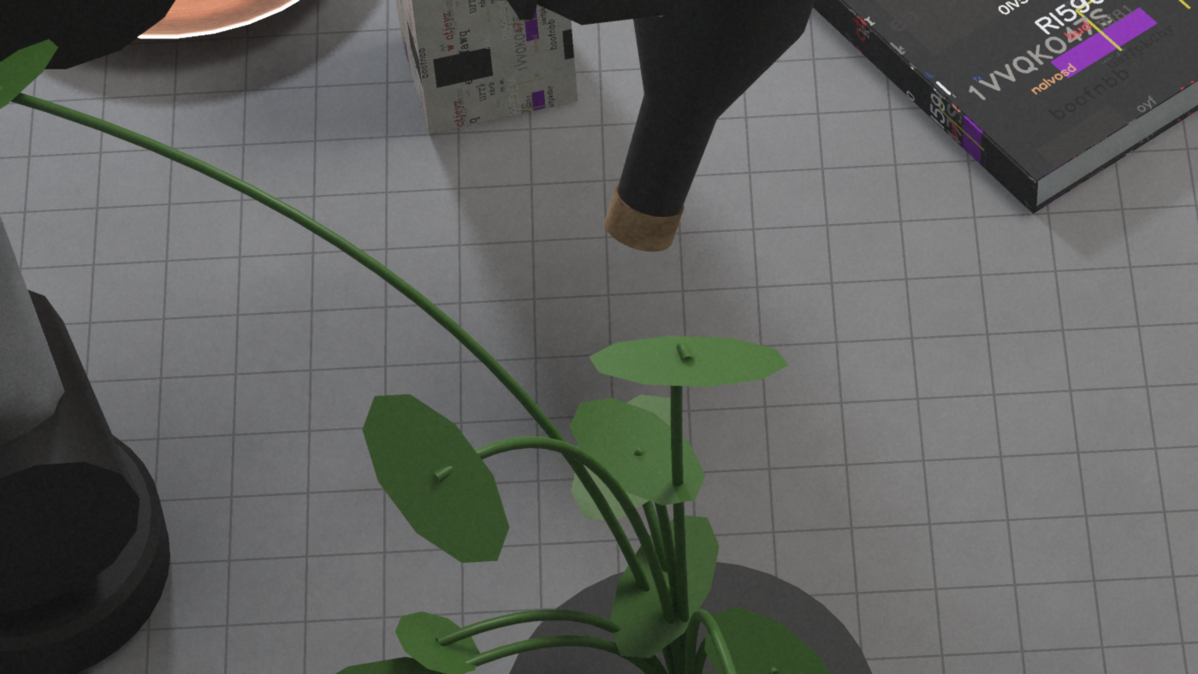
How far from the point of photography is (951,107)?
184.1cm

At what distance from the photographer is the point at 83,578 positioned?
5.471ft

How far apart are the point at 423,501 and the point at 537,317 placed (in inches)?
20.58

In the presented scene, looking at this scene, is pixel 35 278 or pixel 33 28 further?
pixel 35 278

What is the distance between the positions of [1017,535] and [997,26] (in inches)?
10.74

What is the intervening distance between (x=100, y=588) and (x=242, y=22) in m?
0.331

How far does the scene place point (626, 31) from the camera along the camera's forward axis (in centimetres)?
190.8

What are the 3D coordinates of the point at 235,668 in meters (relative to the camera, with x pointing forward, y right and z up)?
(1.699, -0.155, -0.141)

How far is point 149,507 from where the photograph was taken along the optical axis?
1.709 m

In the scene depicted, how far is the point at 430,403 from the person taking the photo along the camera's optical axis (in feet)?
5.838

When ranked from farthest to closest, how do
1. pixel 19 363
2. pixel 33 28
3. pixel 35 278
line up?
1. pixel 35 278
2. pixel 19 363
3. pixel 33 28

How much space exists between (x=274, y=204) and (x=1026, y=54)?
59.4cm

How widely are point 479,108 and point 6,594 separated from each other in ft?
1.172

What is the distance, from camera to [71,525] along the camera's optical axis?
1.637m

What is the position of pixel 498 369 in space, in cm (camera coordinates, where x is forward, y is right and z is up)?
(138.2, -3.5, -1.1)

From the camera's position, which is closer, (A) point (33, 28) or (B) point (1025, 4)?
(A) point (33, 28)

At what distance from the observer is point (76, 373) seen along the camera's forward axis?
165.6 cm

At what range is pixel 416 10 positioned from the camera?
180.6 centimetres

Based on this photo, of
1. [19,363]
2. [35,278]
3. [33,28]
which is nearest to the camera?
[33,28]

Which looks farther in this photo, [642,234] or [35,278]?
[35,278]

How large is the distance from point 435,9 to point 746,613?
19.72 inches

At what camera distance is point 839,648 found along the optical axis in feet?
5.036

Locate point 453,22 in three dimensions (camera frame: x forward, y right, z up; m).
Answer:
(1.819, -0.066, 0.143)
